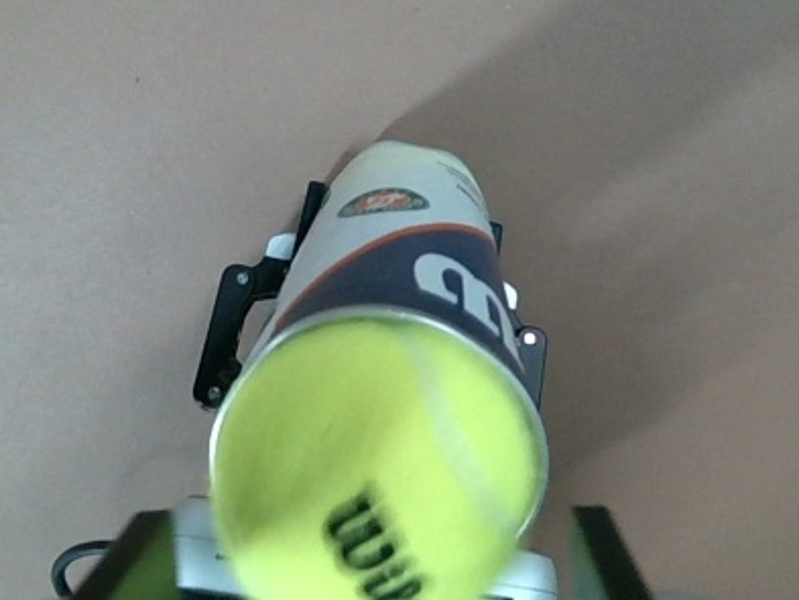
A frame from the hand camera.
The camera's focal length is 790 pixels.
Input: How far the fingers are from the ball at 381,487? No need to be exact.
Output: 0.04 metres
